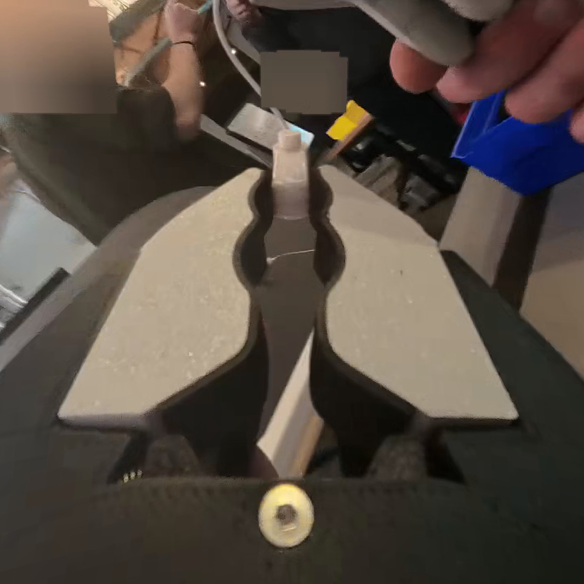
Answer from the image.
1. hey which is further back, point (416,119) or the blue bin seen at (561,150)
Point (416,119), by depth.
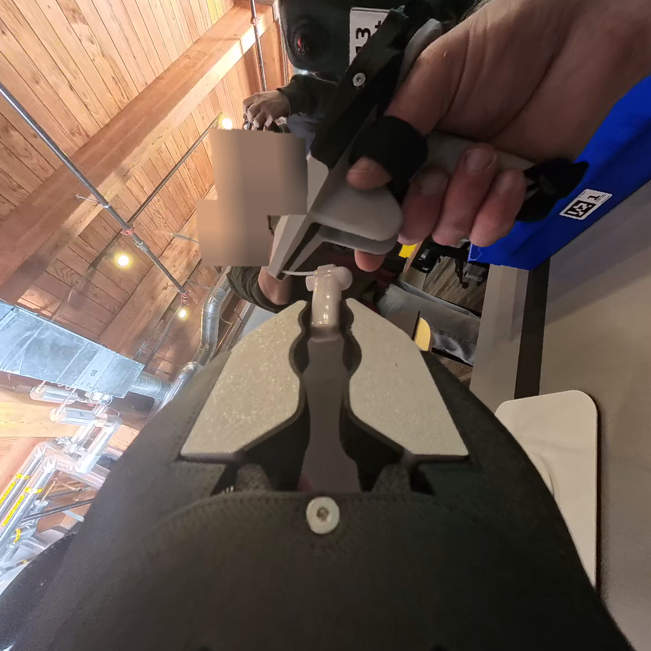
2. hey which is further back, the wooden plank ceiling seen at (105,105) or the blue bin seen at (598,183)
The wooden plank ceiling, by depth.
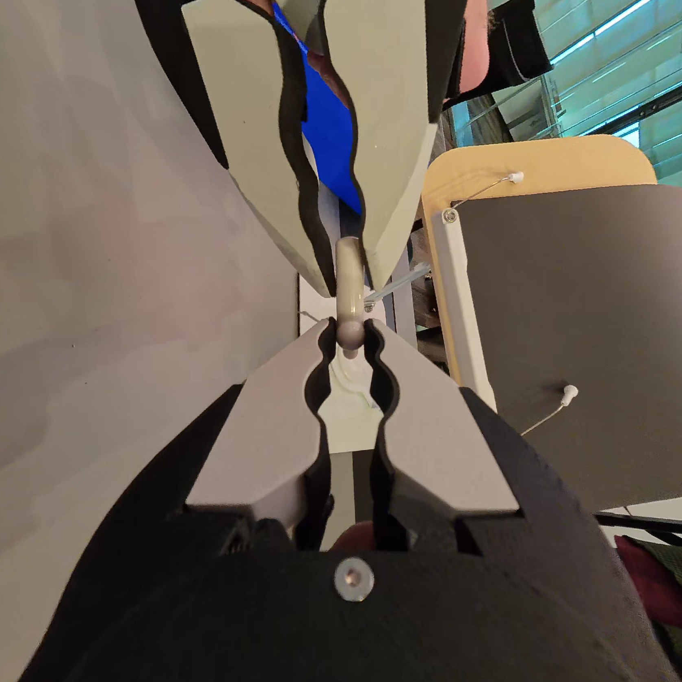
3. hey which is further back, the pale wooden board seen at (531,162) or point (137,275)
The pale wooden board seen at (531,162), by depth.
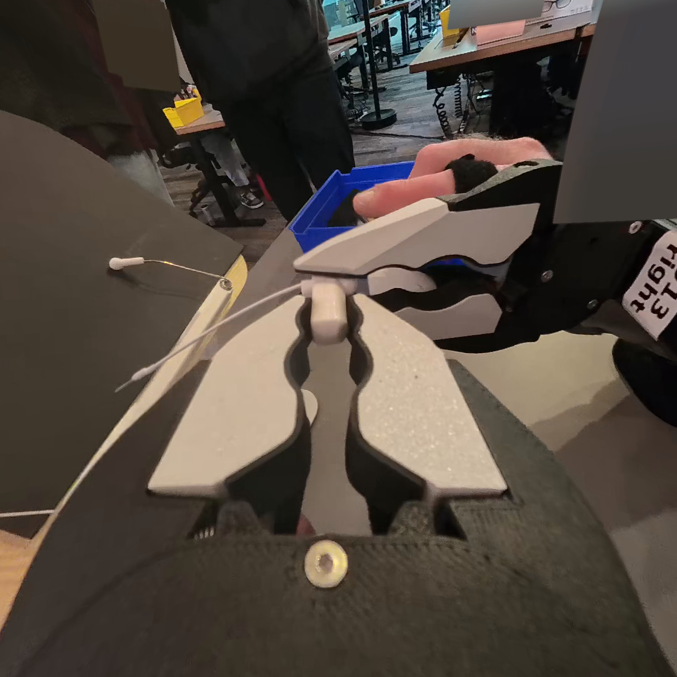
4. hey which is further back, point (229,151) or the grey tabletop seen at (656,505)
Point (229,151), by depth.
